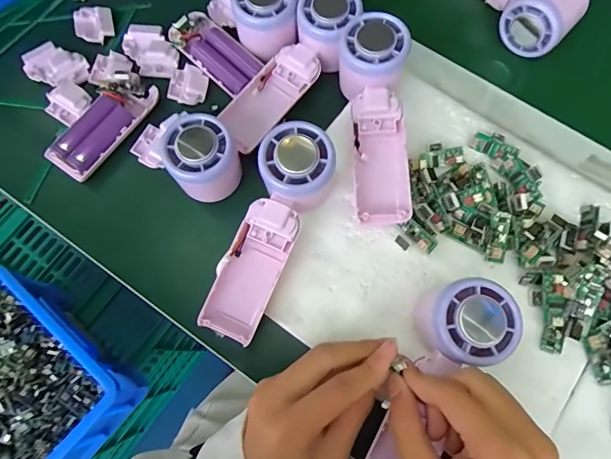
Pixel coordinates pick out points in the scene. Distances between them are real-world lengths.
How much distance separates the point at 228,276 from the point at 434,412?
17.0cm

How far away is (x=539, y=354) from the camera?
12.46 inches

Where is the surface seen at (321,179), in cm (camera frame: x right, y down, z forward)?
(1.1, -3.6, 30.1)

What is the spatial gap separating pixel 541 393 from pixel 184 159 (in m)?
0.316

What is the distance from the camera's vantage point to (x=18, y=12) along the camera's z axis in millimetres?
411

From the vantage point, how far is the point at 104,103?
365 millimetres

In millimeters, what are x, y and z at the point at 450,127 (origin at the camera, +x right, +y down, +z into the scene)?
(126, -89, 365)

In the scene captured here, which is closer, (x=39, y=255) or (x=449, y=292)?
(x=449, y=292)

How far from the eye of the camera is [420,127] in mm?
357

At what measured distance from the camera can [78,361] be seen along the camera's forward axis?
0.561 metres

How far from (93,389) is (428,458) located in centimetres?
49.8

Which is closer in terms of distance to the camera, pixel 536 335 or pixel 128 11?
pixel 536 335

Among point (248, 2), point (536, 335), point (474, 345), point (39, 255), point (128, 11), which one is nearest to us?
point (474, 345)

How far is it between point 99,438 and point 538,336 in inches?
22.84

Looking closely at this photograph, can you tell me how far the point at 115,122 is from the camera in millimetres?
359

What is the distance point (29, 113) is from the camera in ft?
1.441

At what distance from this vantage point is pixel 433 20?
0.502m

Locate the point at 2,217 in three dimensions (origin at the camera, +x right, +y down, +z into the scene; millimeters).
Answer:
(-505, -20, 700)

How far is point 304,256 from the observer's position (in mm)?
339

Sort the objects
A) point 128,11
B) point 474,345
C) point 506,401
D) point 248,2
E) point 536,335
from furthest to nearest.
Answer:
point 128,11
point 248,2
point 536,335
point 474,345
point 506,401

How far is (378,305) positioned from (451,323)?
0.064 meters

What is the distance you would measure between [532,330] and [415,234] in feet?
0.376

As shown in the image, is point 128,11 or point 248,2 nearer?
point 248,2
